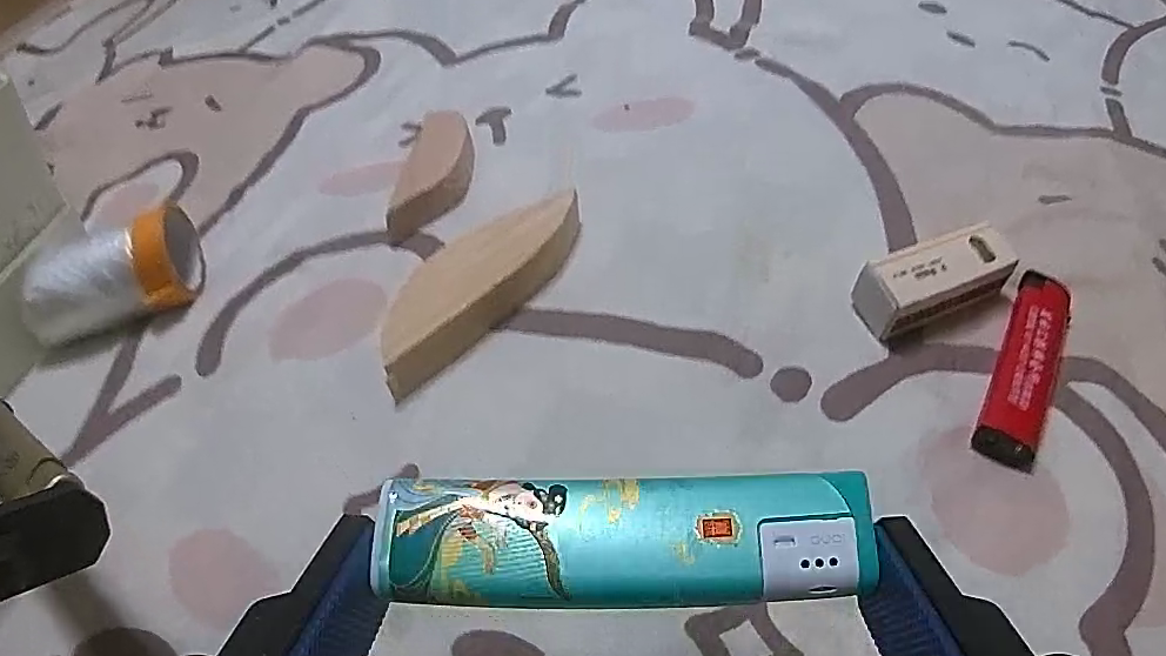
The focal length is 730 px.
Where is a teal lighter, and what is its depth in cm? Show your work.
Position in the image: (656, 542)
Edges: (623, 478), (625, 607)
Size in pixels = sqrt((625 - 623)^2 + (607 - 478)^2) = 129 px
Actual size: about 2.0 cm
Depth = focal length * actual size / size in pixels = 730 * 2.0 / 129 = 11.3 cm
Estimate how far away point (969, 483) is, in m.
0.17
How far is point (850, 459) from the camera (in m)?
0.18
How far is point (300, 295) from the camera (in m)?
0.26
